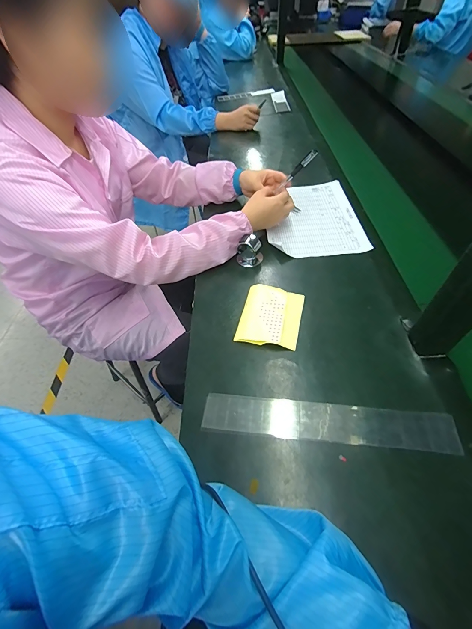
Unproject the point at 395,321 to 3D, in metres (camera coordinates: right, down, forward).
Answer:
(0.261, 0.011, 0.483)

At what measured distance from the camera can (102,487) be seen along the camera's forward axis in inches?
7.52

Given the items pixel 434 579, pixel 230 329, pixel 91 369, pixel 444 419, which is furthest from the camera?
pixel 91 369

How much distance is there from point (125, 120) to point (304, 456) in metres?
1.425

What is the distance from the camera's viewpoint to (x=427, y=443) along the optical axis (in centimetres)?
36.6

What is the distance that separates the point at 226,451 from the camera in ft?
1.227

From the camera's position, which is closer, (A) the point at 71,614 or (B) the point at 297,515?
(A) the point at 71,614

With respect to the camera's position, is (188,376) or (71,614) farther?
(188,376)

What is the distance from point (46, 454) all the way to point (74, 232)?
1.372 ft

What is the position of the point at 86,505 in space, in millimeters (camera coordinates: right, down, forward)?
(-93, 119, 183)

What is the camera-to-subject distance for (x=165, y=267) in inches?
22.04

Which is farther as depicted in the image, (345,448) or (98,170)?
(98,170)

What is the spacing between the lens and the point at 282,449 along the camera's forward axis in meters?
0.369

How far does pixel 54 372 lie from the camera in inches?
51.97

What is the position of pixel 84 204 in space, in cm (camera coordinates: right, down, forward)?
(-27.2, -19.8, 53.2)

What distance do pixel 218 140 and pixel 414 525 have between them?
4.070ft

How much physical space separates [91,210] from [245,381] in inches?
16.08

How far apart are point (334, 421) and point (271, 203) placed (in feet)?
1.406

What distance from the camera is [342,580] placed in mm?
239

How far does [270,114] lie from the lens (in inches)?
49.07

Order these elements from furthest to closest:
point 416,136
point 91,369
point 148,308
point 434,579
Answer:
point 416,136 > point 91,369 > point 148,308 > point 434,579

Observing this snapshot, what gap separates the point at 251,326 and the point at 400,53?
97.62 inches

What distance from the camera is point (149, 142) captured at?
1.283 metres
